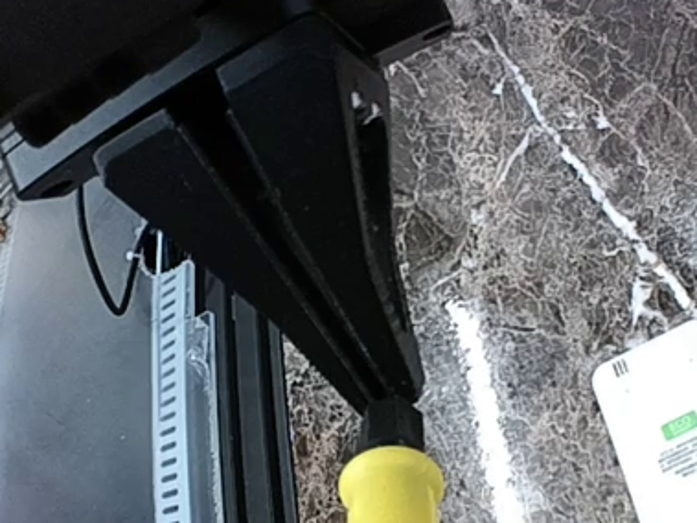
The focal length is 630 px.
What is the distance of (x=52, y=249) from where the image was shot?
25.69 inches

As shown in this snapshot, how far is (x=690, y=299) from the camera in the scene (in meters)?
0.24

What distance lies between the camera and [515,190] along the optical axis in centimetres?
31.5

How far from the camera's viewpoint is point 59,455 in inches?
19.51

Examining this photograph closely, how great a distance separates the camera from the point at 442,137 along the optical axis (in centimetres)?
36.0

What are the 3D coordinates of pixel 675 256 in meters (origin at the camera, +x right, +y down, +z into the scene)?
(0.142, -0.002, 0.249)

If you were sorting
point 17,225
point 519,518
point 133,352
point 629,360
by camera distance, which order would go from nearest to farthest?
point 629,360, point 519,518, point 133,352, point 17,225

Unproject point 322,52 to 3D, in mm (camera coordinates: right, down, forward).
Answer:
(-4, -34, 100)

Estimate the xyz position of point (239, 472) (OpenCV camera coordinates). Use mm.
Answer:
(-66, 126, 361)

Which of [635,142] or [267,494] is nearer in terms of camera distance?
[635,142]

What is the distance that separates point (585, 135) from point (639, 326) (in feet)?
0.35

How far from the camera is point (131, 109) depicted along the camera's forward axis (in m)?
0.11

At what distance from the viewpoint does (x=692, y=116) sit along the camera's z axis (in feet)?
0.87

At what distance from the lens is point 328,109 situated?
0.10m

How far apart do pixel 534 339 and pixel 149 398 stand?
0.29m

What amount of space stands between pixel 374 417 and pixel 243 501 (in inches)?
10.42

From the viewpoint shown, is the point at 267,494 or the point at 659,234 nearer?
the point at 659,234

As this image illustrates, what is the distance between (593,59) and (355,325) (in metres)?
0.26

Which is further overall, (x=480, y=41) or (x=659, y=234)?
(x=480, y=41)

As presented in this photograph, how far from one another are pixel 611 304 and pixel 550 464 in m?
0.07

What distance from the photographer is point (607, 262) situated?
0.27 metres

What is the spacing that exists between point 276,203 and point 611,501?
0.657ft

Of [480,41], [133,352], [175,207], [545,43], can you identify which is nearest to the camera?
[175,207]
